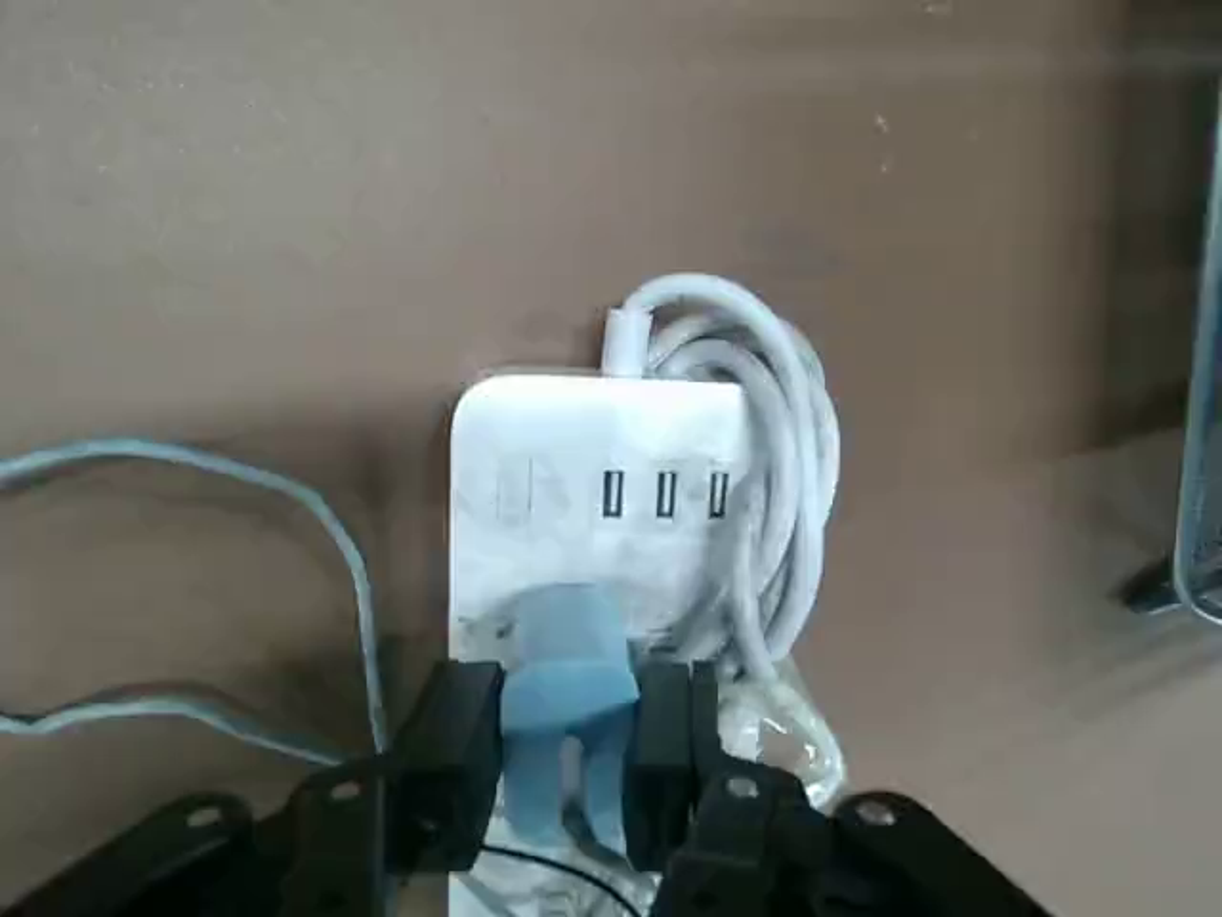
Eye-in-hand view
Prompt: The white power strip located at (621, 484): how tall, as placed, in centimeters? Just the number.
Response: 4.4

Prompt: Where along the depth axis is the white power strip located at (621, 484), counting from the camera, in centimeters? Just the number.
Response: 18.6

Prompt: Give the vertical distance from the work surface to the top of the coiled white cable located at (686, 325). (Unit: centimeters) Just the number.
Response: 6.7

